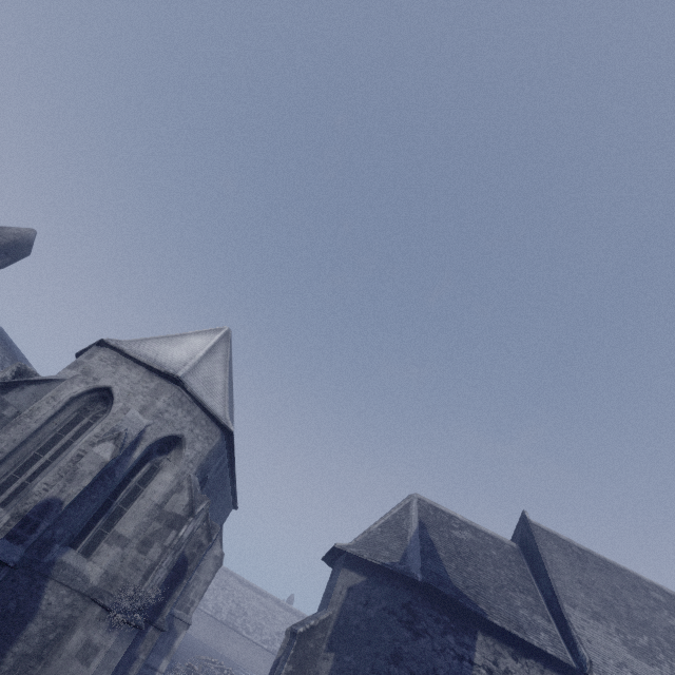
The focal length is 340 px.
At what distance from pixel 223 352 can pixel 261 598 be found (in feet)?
198

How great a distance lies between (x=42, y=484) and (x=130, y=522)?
2.43 metres

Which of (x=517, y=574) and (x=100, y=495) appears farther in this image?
(x=517, y=574)

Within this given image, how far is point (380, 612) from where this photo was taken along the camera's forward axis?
12742 millimetres

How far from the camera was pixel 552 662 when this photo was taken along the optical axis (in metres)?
12.2

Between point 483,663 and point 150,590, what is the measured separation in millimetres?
11534

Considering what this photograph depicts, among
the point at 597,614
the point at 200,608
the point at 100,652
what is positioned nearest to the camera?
the point at 100,652

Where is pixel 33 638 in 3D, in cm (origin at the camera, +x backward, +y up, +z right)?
(-757, -676, -683)

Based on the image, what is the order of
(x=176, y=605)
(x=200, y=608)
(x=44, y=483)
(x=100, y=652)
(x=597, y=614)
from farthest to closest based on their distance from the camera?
1. (x=200, y=608)
2. (x=176, y=605)
3. (x=597, y=614)
4. (x=44, y=483)
5. (x=100, y=652)

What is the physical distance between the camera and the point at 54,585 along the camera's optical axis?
312 inches

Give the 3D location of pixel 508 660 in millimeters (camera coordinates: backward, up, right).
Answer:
(-12031, -11524, 6110)

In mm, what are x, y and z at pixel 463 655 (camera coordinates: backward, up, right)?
(-11867, -11181, 4432)

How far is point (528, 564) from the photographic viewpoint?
54.6 feet

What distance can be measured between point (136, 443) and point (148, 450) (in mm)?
779

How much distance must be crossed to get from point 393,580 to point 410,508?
14.0ft

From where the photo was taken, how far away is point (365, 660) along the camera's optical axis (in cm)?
1181

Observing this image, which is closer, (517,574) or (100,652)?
(100,652)

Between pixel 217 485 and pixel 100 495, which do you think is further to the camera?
pixel 217 485

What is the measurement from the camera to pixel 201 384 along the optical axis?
12141 mm

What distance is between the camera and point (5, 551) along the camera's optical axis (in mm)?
6707

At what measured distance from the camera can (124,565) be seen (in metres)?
9.09

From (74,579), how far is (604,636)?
18791mm

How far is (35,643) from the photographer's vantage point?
7.60 m
